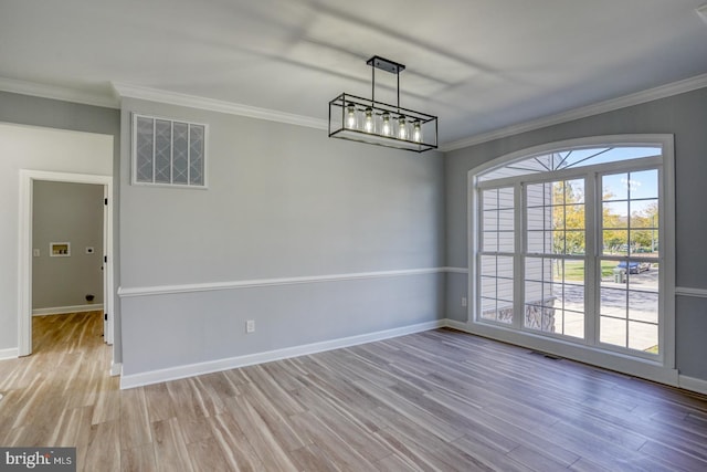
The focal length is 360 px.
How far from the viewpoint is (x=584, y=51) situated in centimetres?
268

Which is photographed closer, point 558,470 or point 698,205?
point 558,470

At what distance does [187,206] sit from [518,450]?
3.42 m

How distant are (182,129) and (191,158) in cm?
28

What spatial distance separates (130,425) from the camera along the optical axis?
264 cm

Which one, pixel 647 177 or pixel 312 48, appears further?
pixel 647 177

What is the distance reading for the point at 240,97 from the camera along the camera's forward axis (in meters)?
3.58

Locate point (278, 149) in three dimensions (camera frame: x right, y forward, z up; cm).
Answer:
(-84, 405, 97)

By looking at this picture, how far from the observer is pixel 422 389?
3250mm

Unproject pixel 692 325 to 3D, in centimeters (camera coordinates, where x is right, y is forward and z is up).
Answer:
(303, 322, -80)

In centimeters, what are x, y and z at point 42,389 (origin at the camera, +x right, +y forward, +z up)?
(-279, 323, -138)

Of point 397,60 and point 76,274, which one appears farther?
point 76,274

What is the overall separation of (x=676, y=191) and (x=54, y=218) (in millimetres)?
8800

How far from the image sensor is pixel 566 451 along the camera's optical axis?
2.31m

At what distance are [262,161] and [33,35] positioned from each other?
1984mm

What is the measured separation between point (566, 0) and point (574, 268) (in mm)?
2970

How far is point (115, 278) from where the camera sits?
3584 millimetres

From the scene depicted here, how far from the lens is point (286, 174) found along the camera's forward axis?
409cm

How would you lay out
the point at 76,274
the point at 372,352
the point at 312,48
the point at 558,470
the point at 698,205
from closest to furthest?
the point at 558,470 → the point at 312,48 → the point at 698,205 → the point at 372,352 → the point at 76,274

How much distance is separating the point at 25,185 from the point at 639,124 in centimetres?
670

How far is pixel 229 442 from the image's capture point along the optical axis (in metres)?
2.43

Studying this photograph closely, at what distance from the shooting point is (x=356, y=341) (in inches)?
180

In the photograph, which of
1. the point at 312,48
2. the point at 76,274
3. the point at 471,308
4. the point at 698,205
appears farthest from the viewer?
the point at 76,274
